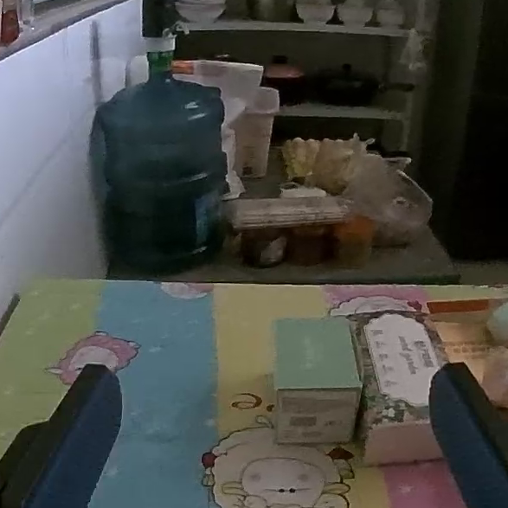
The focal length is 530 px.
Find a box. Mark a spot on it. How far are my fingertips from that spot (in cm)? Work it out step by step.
Where the fingertips would meet: pixel (277, 369), depth ≈ 13.1 cm
Box: pixel (314, 350), depth ≈ 42.3 cm
Forward = object depth - fingertip depth = 42.3 - 13.1 = 29.2 cm
Right of the fingertips ≈ 2.9 cm
Down from the fingertips ≈ 6.2 cm
Straight-line distance = √(forward² + right² + down²) = √(29.2² + 2.9² + 6.2²) = 30.0 cm
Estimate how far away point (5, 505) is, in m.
0.071
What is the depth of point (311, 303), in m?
0.587
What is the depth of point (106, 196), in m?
1.122
